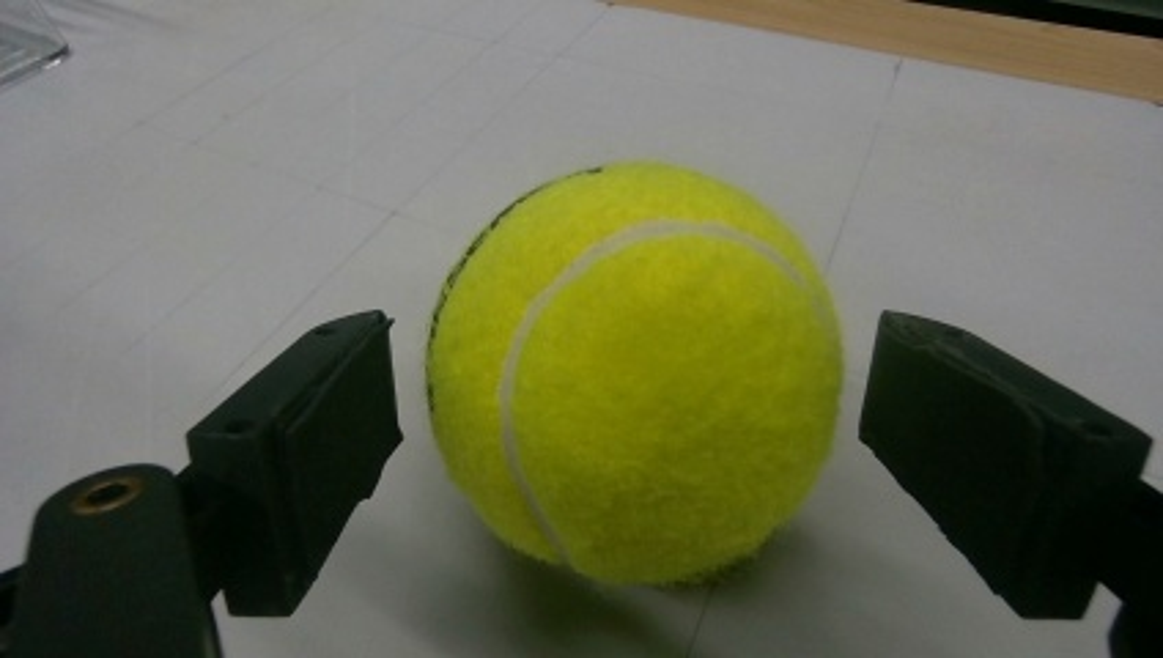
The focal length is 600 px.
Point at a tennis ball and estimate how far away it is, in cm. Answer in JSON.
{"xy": [637, 371], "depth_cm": 6.9}
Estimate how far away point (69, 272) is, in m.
0.17
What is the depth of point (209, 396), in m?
0.14
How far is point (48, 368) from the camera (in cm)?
14.8
